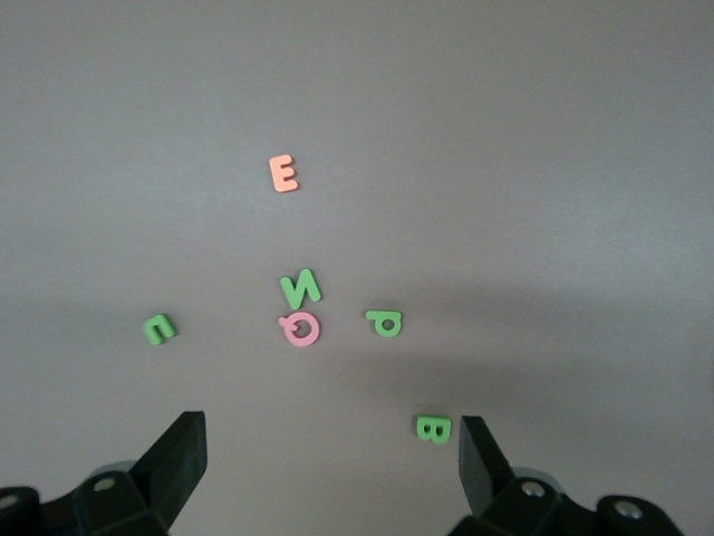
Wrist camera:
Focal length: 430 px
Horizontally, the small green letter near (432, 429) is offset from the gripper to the right.
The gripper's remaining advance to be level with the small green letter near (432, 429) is 238 mm.
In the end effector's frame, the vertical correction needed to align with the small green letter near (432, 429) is 108 mm down.
